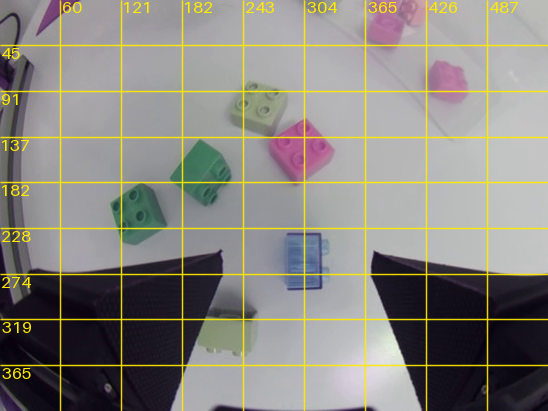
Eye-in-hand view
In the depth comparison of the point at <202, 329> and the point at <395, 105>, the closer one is the point at <202, 329>.
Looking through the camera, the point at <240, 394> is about 15 cm away.
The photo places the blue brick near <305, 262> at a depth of 14 cm.
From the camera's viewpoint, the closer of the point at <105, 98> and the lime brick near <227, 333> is the lime brick near <227, 333>.
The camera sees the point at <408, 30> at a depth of 21 cm.
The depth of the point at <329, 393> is 15 cm.
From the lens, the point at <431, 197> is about 17 cm away.
